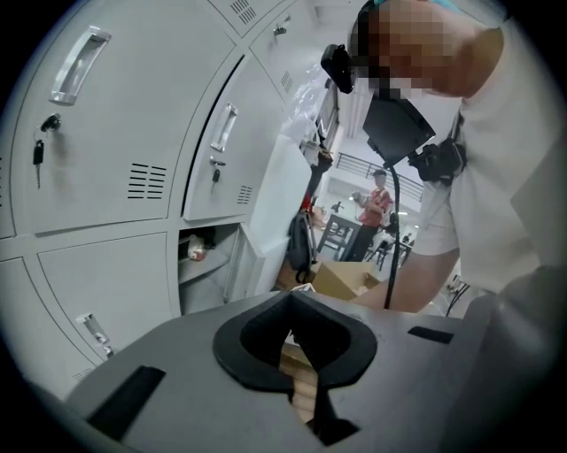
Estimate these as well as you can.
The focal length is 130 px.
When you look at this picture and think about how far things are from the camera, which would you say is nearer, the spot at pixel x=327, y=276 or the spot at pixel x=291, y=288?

The nearer one is the spot at pixel x=327, y=276.

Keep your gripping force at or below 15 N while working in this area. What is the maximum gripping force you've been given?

The maximum gripping force is 15 N.

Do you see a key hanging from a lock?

Yes, there is one.

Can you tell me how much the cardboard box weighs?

I can't tell the box's weight from a photo.

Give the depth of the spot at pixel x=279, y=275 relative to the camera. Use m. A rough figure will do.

Approximately 1.16 meters.

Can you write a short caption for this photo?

A gripper is held near a bank of grey metal lockers, with a person in a white shirt close by.

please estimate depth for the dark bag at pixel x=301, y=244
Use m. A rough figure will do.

Somewhere near 0.97 meters.

